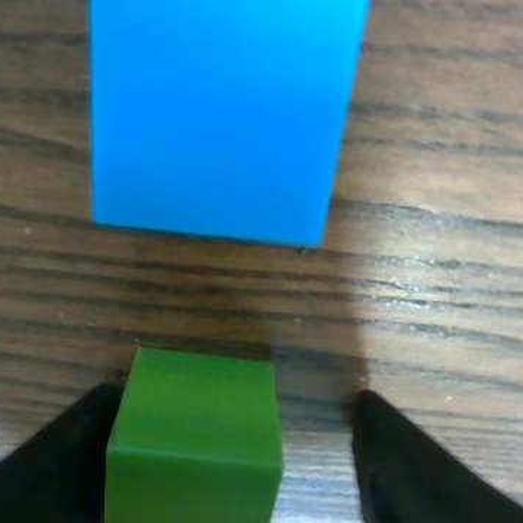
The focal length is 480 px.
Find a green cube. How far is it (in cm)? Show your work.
Pixel: (193, 427)
Edge pixels: (111, 435), (281, 435)
Size in the image = 281 − 111 = 170 px
Real size ≈ 2.6 cm
Distance = focal length × real size ÷ size in the image = 480 × 2.6 ÷ 170 = 7.3 cm
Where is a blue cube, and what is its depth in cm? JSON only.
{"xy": [223, 118], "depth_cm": 4.9}
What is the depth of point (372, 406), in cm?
9.1
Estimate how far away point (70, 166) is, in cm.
7.7
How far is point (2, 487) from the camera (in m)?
0.064
